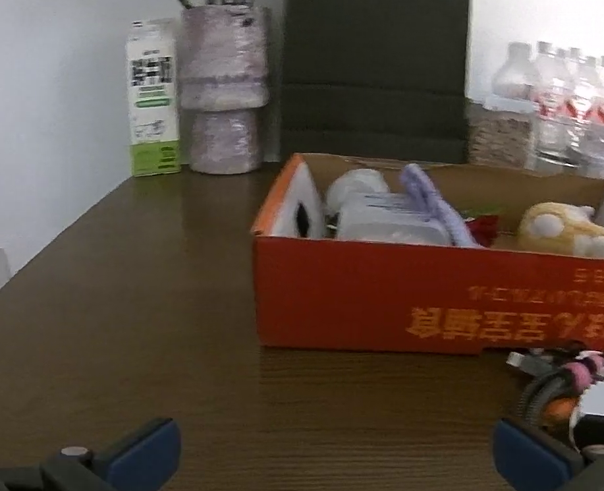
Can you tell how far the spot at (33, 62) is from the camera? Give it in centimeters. roughly 74.8 centimeters
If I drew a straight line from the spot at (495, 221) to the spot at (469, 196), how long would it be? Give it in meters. roughly 0.079 meters
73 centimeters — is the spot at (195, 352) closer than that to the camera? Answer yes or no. yes
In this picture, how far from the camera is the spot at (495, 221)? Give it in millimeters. roughly 397 millimeters
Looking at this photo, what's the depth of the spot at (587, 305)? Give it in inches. roughly 10.2 inches
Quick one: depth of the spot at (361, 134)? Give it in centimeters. roughly 67.2 centimeters
